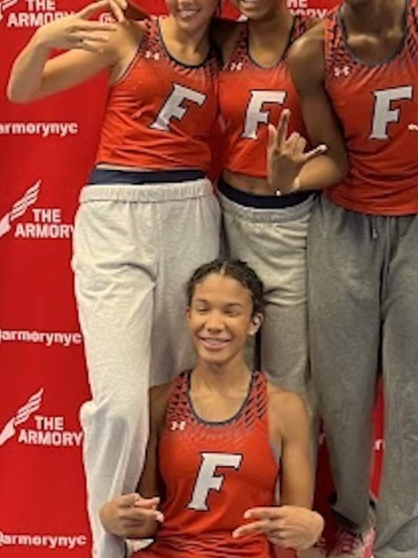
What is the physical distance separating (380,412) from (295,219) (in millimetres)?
742

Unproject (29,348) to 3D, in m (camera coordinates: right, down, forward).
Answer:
(-0.54, 0.20, 3.28)

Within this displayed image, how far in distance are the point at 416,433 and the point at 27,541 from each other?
1.41 metres

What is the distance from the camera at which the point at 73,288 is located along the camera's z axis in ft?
10.6

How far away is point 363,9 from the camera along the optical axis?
2355 mm

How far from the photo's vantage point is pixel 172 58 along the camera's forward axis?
8.40 ft

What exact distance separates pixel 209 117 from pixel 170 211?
0.25 m

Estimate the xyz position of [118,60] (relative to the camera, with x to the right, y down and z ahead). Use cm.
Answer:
(-22, -54, 260)

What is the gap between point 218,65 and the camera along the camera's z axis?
2.59 meters

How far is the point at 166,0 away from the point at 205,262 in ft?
2.11

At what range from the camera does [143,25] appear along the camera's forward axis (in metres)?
2.62

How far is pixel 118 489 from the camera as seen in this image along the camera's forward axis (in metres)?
2.58

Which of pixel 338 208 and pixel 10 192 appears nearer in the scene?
pixel 338 208

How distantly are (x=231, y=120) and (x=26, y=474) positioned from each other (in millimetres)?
1389

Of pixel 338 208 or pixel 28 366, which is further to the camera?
pixel 28 366

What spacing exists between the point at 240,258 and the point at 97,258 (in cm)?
35

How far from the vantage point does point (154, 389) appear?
2628 mm

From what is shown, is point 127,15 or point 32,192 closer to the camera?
point 127,15

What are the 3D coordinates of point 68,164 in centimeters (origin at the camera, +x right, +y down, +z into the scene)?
(-41, -34, 314)

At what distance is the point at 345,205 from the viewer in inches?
99.8

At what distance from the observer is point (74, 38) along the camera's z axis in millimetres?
2491
